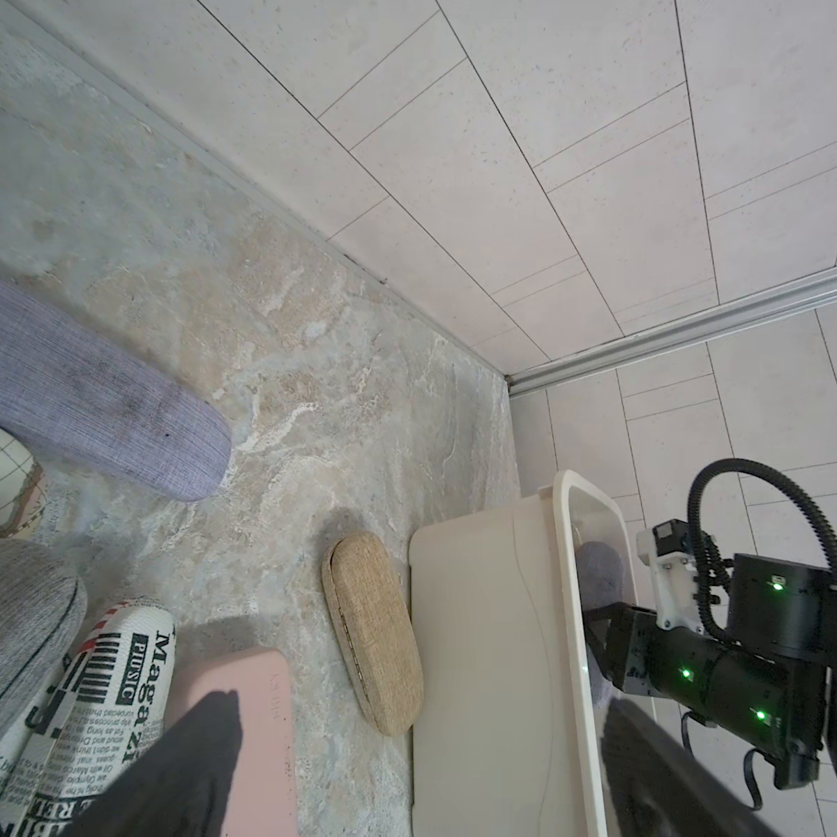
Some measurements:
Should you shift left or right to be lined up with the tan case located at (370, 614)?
left
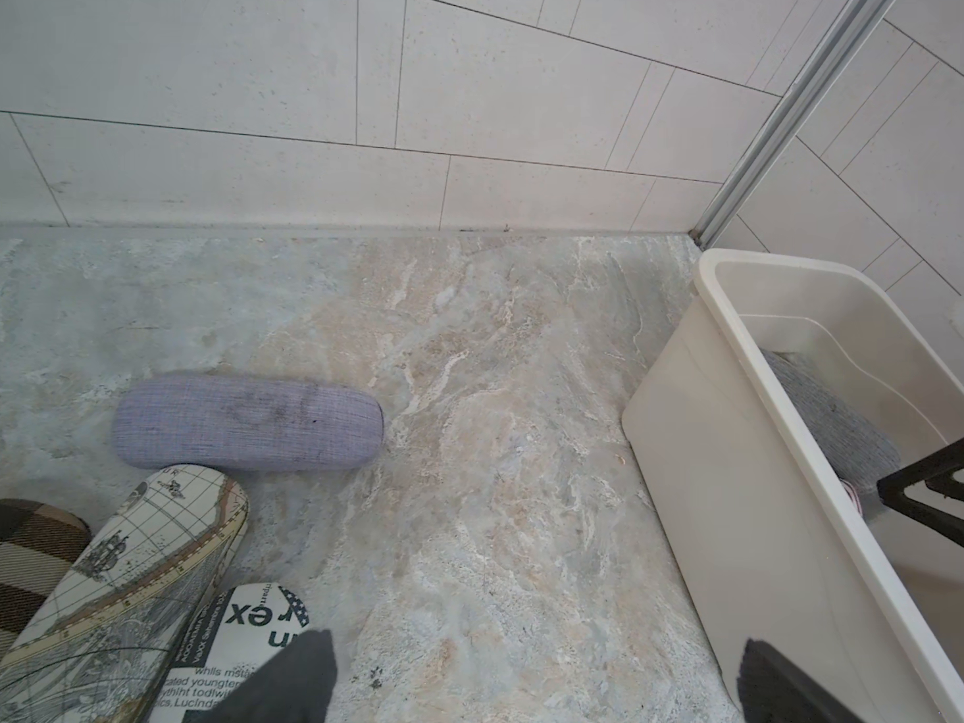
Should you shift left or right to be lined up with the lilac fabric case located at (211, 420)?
left
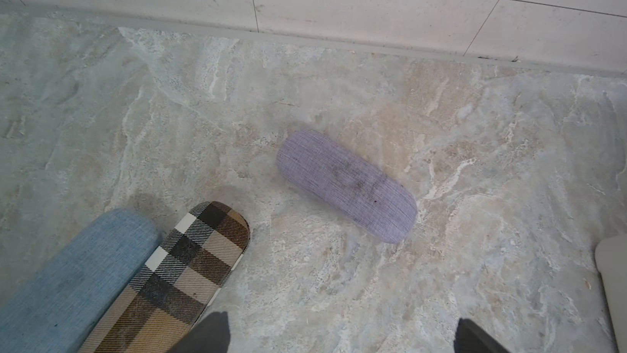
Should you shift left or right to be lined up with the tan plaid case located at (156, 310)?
left
